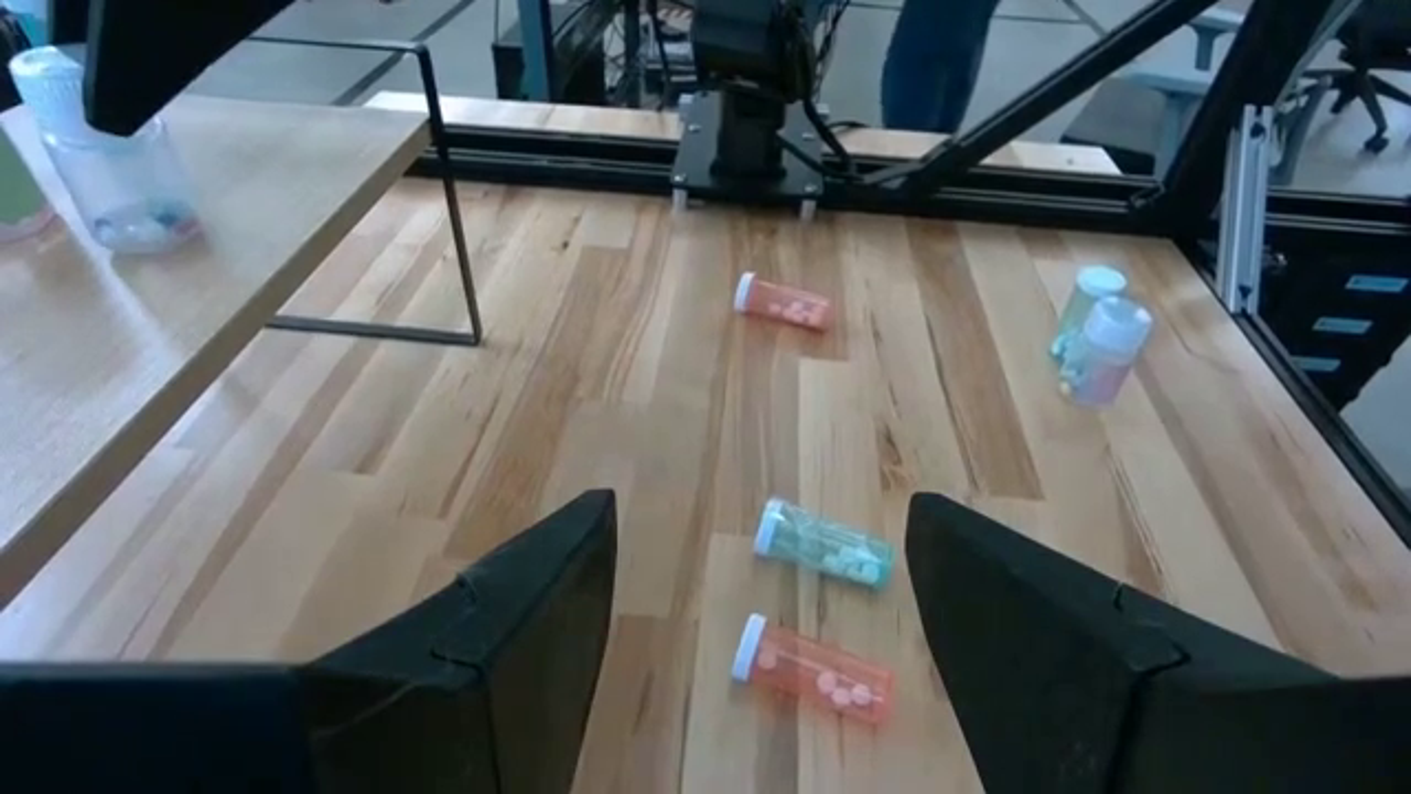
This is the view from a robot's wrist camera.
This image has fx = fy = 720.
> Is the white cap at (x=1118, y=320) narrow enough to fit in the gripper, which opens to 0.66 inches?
nope
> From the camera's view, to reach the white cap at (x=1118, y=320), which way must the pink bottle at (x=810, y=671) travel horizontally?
right
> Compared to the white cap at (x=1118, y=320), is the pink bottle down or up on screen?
down
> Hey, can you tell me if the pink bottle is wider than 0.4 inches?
yep
